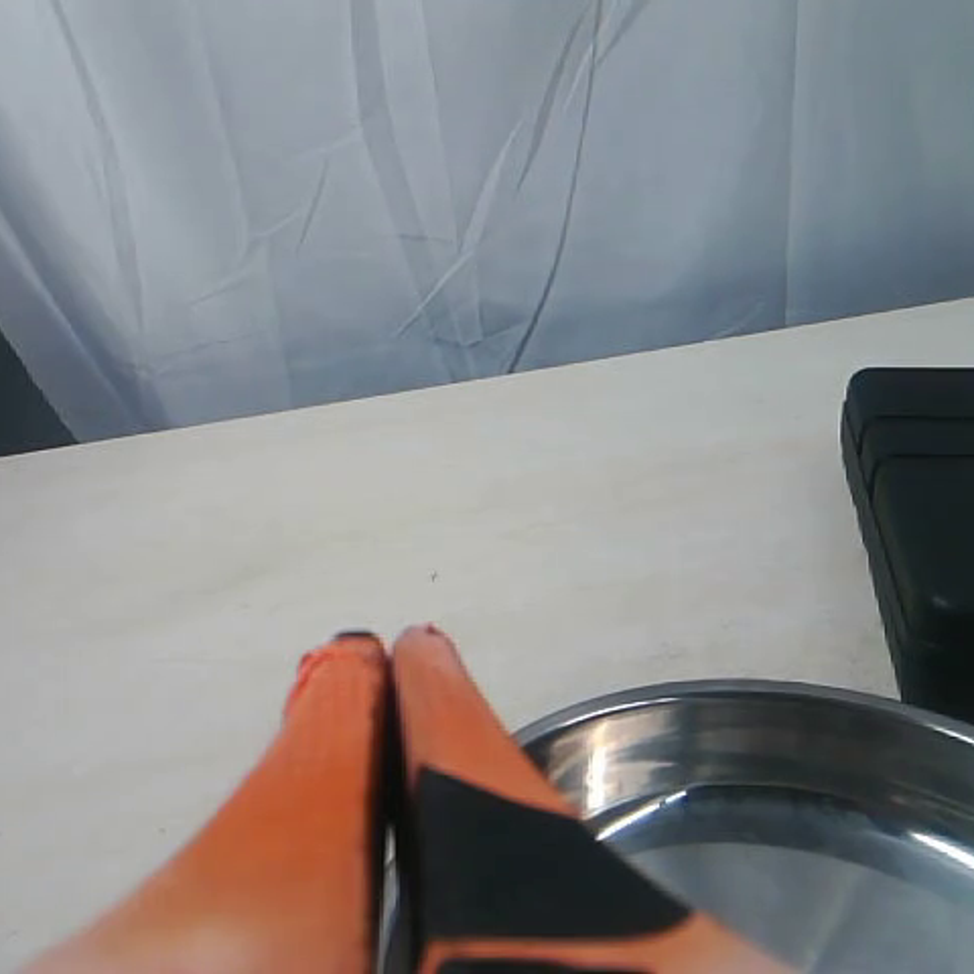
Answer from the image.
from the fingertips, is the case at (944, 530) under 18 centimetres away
no

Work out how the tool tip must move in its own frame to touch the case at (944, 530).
21.7 centimetres to the right, 9.6 centimetres down, 25.1 centimetres forward

